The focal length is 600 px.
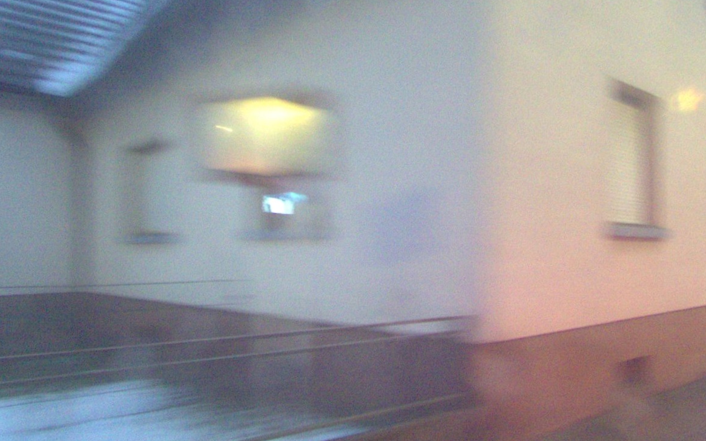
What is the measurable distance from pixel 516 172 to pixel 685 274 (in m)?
3.42

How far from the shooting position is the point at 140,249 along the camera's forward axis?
8.89 metres

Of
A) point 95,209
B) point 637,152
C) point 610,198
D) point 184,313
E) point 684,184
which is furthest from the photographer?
point 95,209

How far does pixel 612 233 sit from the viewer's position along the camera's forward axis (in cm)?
564

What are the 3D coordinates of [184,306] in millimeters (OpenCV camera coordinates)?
(-2263, 1104, 7900)

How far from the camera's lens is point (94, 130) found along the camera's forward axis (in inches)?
94.1

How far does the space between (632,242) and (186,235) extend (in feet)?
17.2

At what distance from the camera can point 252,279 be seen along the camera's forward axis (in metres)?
6.65

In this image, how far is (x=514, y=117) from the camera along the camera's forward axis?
4.57 meters

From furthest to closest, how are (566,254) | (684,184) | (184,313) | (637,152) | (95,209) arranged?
(95,209) > (184,313) > (684,184) > (637,152) > (566,254)

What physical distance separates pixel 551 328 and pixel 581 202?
1.13m

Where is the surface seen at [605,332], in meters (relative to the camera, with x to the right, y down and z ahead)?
(2.28, 0.98, 5.49)

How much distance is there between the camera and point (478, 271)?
445 cm

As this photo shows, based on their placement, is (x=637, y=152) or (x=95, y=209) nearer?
(x=637, y=152)

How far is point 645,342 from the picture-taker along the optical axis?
6.11 meters

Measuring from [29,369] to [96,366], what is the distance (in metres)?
1.16

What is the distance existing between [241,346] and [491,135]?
12.7 feet

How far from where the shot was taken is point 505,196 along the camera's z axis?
176 inches

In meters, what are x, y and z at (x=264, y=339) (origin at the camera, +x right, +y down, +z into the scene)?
(-0.96, 1.25, 6.46)

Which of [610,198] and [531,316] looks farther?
[610,198]

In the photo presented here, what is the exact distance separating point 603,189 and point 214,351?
15.4ft

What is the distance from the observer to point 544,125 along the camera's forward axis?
4.89 meters
